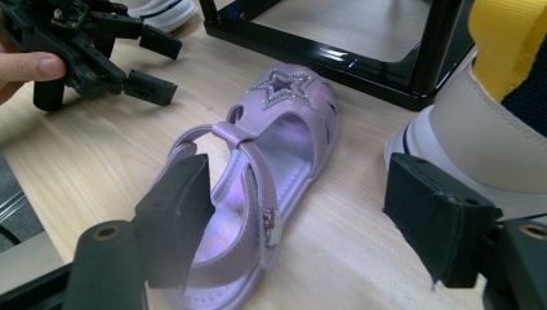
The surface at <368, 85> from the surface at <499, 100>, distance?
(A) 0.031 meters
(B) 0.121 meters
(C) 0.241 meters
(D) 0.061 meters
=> B
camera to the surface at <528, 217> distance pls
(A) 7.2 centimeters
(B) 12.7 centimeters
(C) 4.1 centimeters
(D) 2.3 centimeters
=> B
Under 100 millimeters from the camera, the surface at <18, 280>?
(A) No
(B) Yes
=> A
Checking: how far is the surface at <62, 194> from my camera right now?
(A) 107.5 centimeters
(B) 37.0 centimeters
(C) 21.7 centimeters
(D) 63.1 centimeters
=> C
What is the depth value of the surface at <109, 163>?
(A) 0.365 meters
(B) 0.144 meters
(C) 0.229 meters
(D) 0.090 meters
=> C
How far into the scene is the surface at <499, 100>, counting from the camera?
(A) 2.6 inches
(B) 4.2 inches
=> B
